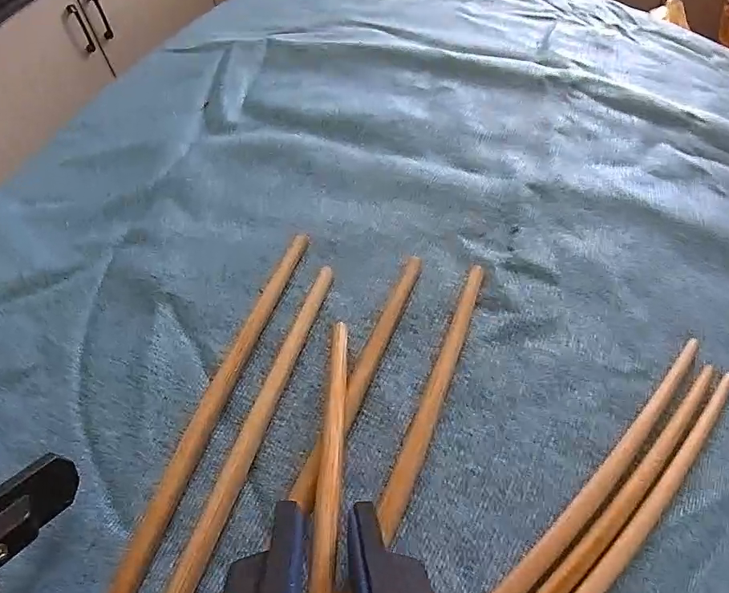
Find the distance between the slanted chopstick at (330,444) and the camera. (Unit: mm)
125
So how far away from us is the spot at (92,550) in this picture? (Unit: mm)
117
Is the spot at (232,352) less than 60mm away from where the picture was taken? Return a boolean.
false
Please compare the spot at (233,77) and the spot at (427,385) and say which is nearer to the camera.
spot at (427,385)
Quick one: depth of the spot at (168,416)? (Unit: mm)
142
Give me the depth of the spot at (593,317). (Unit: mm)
153
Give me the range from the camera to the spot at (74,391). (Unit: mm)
151
